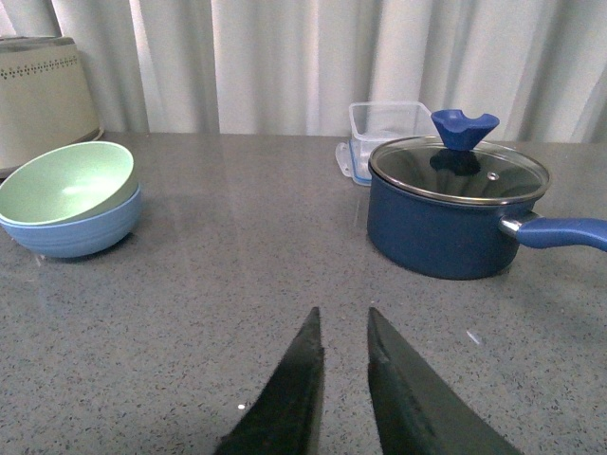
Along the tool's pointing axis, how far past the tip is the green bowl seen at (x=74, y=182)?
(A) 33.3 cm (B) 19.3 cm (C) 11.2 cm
A
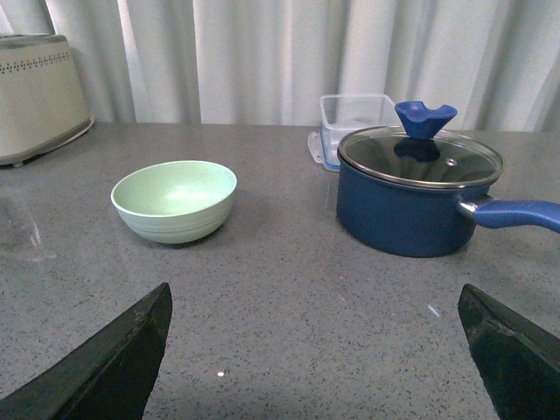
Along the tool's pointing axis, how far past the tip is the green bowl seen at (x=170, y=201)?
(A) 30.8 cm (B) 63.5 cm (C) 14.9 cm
A
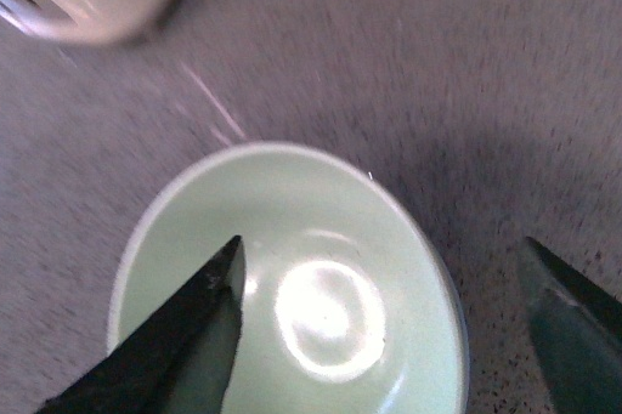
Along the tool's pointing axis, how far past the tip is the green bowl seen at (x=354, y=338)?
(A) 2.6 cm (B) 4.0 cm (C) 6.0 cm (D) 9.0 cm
C
